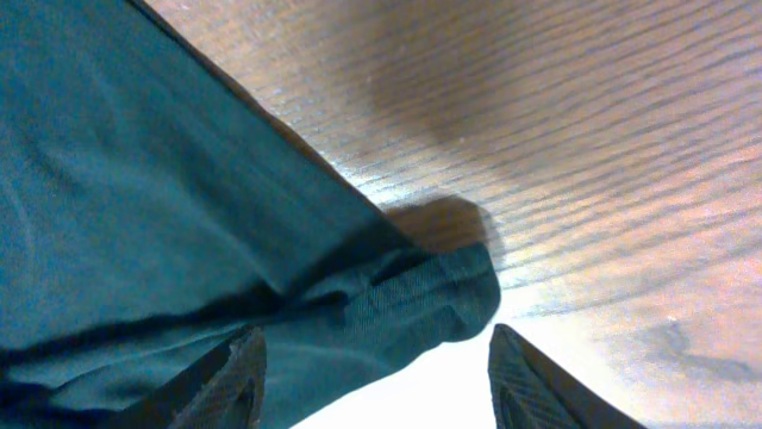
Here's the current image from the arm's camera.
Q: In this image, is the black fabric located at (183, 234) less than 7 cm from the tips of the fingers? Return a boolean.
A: false
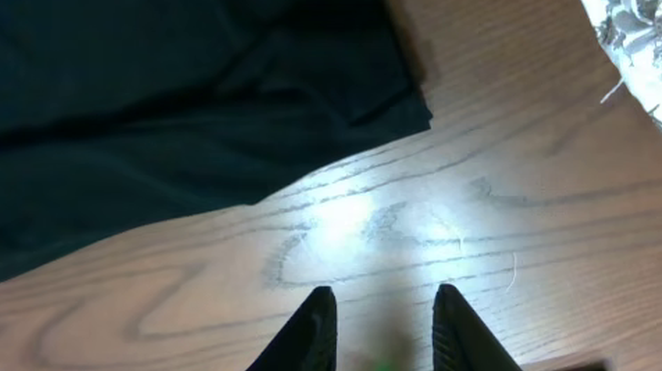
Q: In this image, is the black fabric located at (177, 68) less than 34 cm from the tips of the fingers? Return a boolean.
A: true
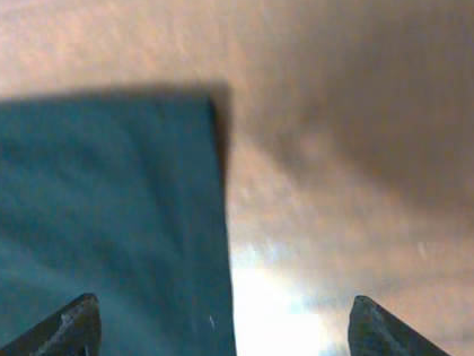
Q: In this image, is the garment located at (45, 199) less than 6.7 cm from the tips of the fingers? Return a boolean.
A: false
